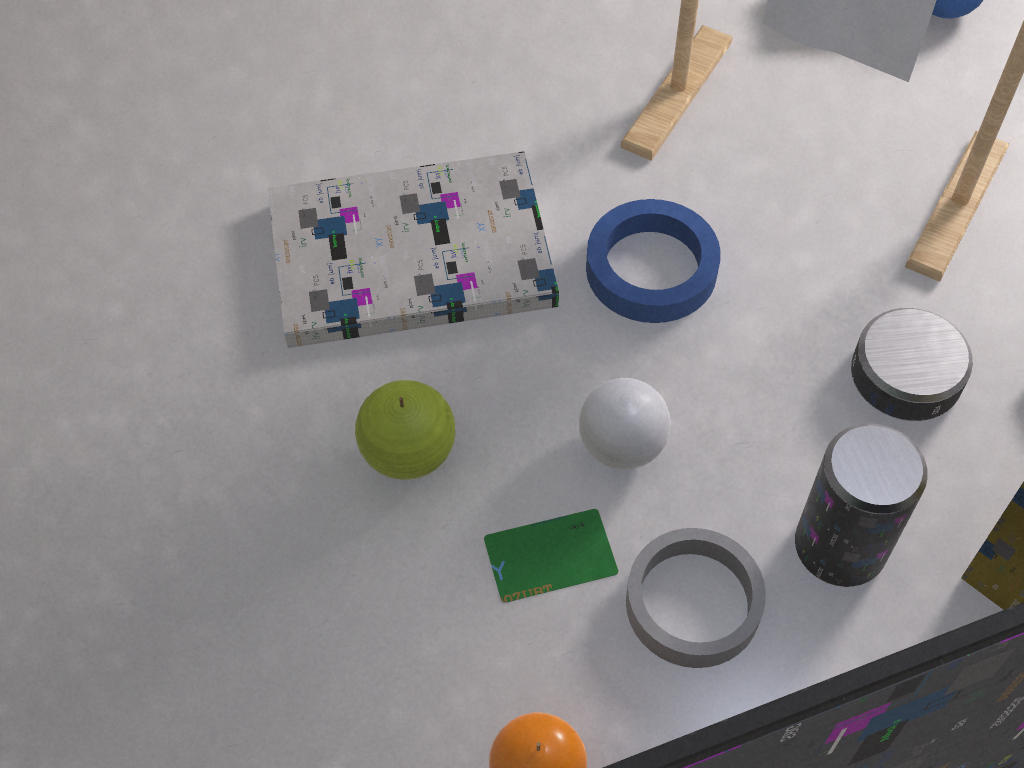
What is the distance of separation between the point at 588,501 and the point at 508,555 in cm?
7.3

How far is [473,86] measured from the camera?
123.5cm

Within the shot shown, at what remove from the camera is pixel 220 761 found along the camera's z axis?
36.10 inches

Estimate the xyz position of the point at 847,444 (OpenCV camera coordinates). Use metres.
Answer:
(0.217, 0.039, 0.900)

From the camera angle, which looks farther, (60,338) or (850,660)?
(60,338)

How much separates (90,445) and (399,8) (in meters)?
0.509

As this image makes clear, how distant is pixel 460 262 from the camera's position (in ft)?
3.632

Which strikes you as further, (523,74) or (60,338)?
(523,74)

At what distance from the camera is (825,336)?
3.581ft

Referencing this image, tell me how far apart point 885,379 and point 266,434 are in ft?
1.519

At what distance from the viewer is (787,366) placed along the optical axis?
3.534 feet

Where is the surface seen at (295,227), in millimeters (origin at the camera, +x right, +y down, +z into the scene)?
(-175, -127, 1127)

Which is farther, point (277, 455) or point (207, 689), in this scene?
point (277, 455)

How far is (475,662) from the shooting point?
37.47 inches

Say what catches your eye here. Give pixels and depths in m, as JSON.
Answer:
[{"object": "book", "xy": [409, 249], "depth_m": 1.114}, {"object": "ball", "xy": [624, 423], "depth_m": 0.979}]

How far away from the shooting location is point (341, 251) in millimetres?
1114

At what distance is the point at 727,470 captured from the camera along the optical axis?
3.377ft

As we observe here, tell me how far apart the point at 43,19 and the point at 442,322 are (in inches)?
20.03
